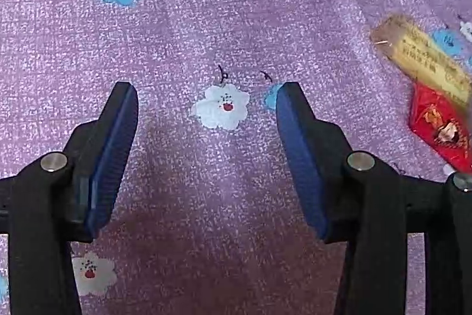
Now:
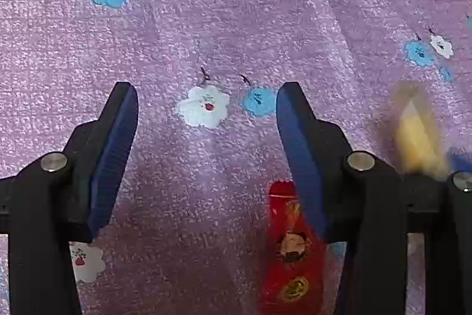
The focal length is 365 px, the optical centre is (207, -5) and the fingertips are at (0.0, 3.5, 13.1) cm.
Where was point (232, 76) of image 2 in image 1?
[252, 72]
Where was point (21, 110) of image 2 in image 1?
[28, 116]
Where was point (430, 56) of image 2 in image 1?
[460, 45]
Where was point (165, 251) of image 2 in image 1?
[182, 262]
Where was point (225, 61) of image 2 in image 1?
[244, 57]
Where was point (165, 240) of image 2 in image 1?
[181, 251]
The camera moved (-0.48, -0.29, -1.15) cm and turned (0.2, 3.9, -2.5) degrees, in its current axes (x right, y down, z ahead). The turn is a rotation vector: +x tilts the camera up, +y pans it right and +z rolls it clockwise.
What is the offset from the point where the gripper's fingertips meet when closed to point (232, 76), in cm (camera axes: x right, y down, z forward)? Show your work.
Match in image 1: (252, 72)
Lens distortion: small
Corrected for the turn = (252, 72) rotated by (-0.2, -3.9, 2.5) degrees = (224, 74)
Parallax in x = 224 - 232 = -8 px, too small to triangulate
Depth by eye ≈ 19.0 cm
Right of the camera = (x - centre x) · depth / focal length = (232 - 207) · 19.0 / 365 = 1.3 cm
Down from the camera = (y - centre y) · depth / focal length = (76 - (-5)) · 19.0 / 365 = 4.2 cm
Offset = (right, down, depth) - fingertips = (1.3, 4.2, 19.0) - (0.0, 3.5, 13.1) = (1.3, 0.7, 5.9) cm
Between the fingers? no
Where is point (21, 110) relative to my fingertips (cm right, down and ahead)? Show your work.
Match in image 1: (28, 116)
Lens distortion: large, but it has little effect on this depth
Corrected for the turn = (28, 116) rotated by (-0.2, -3.9, 2.5) degrees = (-10, 113)
Parallax in x = -10 - 21 = -31 px
Pixels from centre = -10 - 207 = -217 px
Depth = (focal length · move right - pixels from centre · move ahead) / parallax = (365 · (-0.48) - (-217) · (-1.15)) / (-31) = (-175.2 - 249.55) / (-31) = -424.75 / (-31) = 13.7 cm
Right of the camera ≈ -8.0 cm
Down from the camera ≈ 4.9 cm
Offset = (right, down, depth) - fingertips = (-8.0, 4.9, 13.7) - (0.0, 3.5, 13.1) = (-8.0, 1.4, 0.6) cm
Between the fingers? no
